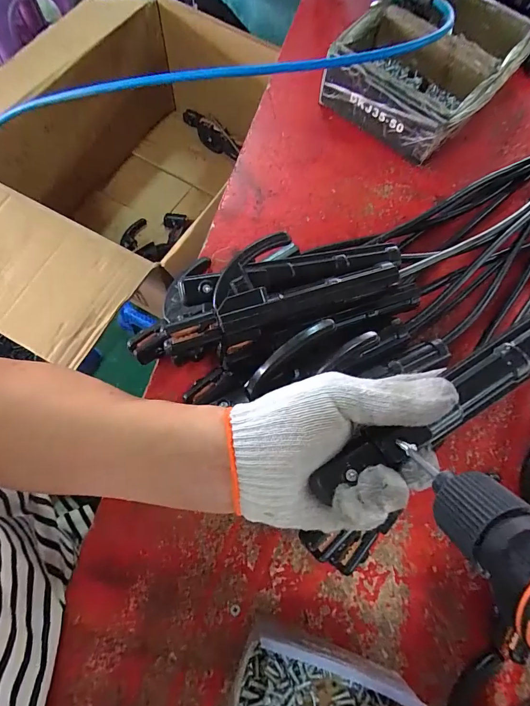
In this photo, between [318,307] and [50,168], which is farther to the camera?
[50,168]

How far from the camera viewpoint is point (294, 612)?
0.309 m

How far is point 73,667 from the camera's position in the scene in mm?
285

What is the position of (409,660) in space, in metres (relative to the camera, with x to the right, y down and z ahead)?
(0.116, 0.247, 0.306)

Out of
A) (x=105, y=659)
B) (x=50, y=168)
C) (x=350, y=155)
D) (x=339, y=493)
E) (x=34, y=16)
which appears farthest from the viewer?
(x=34, y=16)

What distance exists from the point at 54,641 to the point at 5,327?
352mm

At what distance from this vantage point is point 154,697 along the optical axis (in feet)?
0.935

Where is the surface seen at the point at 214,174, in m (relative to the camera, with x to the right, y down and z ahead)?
(-0.111, -0.389, 0.804)

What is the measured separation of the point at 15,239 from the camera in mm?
489

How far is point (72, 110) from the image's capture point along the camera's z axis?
2.097 feet

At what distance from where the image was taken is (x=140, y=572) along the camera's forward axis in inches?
12.25

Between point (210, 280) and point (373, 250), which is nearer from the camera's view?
point (210, 280)

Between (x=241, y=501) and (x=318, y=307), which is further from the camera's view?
(x=318, y=307)

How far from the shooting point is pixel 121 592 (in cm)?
30.5

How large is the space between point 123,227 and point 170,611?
0.704 meters

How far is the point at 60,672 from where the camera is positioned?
0.283m

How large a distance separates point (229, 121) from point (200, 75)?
0.590 metres

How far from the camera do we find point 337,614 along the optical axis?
12.27 inches

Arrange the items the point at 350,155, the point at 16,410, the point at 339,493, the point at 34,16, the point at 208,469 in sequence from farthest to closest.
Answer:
1. the point at 34,16
2. the point at 350,155
3. the point at 16,410
4. the point at 208,469
5. the point at 339,493

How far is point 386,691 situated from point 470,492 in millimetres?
194

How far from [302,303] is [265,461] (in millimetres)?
132

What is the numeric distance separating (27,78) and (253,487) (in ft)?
2.733

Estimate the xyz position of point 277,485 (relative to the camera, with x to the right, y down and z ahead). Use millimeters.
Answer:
(7, 77, 217)
